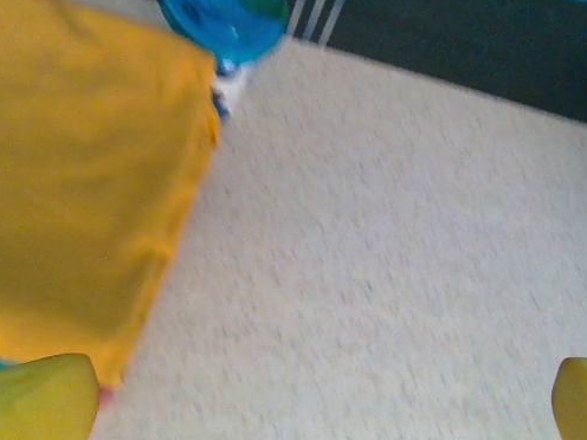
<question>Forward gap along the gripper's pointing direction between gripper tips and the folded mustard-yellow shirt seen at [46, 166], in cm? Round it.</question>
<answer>That'd be 15 centimetres.</answer>
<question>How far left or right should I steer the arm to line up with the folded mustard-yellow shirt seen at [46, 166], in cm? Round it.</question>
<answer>Best guess: 14 centimetres to the left.</answer>
